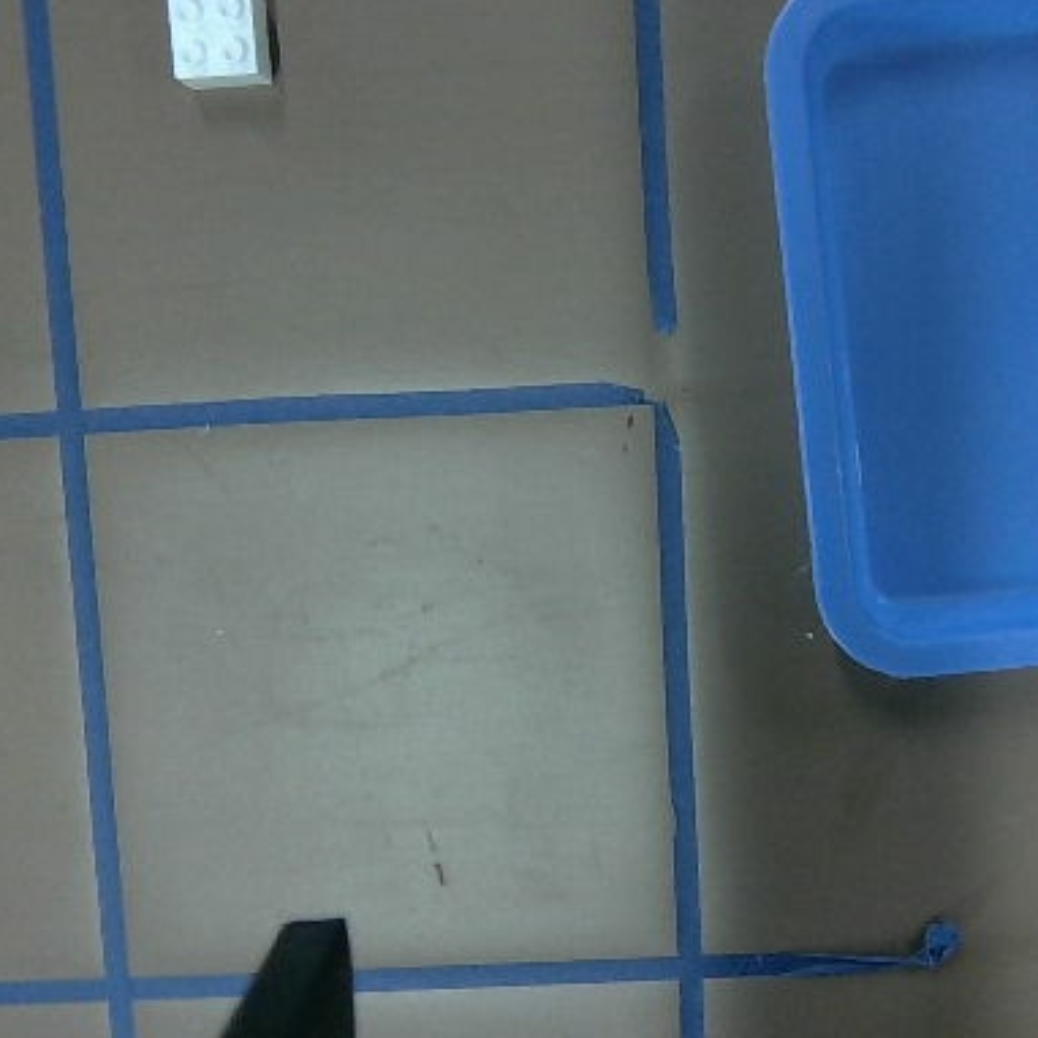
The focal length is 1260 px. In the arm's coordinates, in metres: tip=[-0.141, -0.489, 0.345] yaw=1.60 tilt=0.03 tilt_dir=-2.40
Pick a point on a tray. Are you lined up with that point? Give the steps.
Tray: at (808, 365)
Going straight down, the gripper lands at: (694, 548)
Error right in the image: about 0.042 m
Error up in the image: about 0.074 m
Image right, in the arm's axes = (cos(yaw), sin(yaw)) = (cos(1.60), sin(1.60)) = (-0.029, 1.000)
Image up, in the arm's axes = (-sin(yaw), cos(yaw)) = (-1.000, -0.029)
Move = error right * image right + error up * image up = 0.042 * (-0.029, 1.000) + 0.074 * (-1.000, -0.029) = (-0.075, 0.040) m
Target = tip + move = (-0.141, -0.489) + (-0.075, 0.040) = (-0.216, -0.449) m
Distance to move = sqrt((-0.075)^2 + 0.040^2) = 0.085 m
Lined up (within 0.02 m)? 0.085 >= 0.02, so no
